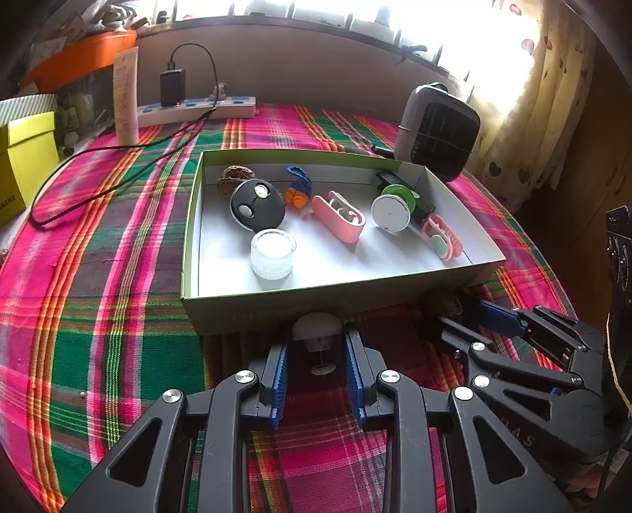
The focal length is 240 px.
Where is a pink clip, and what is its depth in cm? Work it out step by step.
Pixel: (339, 216)
Edges: (327, 229), (349, 203)
Apparent size = sqrt((349 - 327)**2 + (229 - 203)**2) = 34 px
Physical size ~ 2.7 cm
Depth = focal length * physical size / apparent size = 240 * 2.7 / 34 = 19.1 cm
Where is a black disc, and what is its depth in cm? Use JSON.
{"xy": [258, 204], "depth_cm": 16.1}
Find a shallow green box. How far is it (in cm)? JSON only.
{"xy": [277, 312], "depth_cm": 11.3}
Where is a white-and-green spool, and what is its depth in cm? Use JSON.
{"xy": [393, 209], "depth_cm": 18.8}
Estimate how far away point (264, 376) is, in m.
0.08
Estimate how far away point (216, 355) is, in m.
0.11
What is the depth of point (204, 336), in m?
0.12
